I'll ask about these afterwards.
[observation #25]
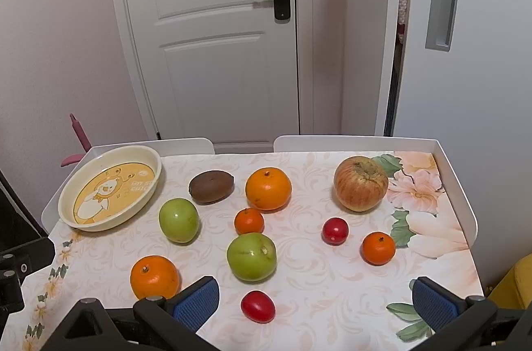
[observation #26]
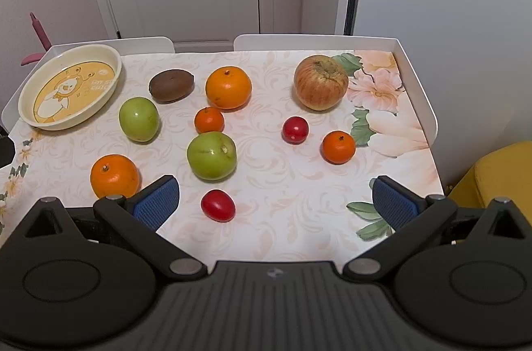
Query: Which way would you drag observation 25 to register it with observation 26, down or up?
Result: up
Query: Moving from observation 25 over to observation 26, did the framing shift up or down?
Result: down
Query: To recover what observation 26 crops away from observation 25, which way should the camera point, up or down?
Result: up
